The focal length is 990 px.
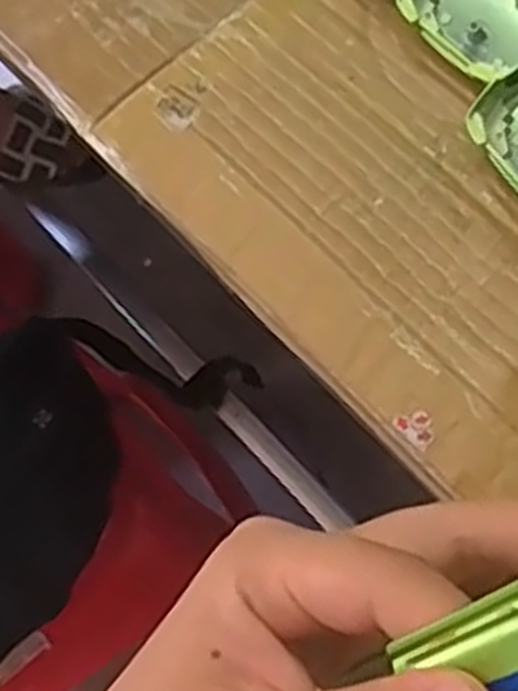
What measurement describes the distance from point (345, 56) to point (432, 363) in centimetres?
11.3

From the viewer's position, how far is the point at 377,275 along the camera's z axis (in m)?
0.30

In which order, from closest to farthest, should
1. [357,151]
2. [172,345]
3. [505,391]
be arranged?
[505,391]
[357,151]
[172,345]

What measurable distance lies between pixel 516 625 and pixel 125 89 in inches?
9.21

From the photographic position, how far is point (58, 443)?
24.60 inches

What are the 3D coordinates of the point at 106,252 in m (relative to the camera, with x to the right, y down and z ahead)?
(-0.180, -0.112, 1.206)

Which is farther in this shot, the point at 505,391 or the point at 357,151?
the point at 357,151

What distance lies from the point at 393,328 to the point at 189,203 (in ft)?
0.26

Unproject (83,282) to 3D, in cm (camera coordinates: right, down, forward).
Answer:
(-20.9, -7.7, 121.5)

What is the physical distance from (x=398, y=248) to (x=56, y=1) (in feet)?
0.52

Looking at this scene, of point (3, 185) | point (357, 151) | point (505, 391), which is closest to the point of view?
point (505, 391)

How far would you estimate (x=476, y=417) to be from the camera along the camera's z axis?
281 millimetres

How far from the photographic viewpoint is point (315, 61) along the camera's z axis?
0.33 m

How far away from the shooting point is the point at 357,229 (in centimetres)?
30.7

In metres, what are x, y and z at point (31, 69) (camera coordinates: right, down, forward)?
(-0.079, -0.097, 0.354)

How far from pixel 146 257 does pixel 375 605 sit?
1040 millimetres

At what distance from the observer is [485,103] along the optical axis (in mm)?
305

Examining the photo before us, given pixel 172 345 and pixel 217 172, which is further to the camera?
pixel 172 345

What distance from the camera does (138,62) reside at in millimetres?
341

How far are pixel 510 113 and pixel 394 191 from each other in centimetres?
4.6

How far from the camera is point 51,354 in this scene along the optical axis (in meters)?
0.60

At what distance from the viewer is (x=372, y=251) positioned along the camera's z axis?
0.30 meters
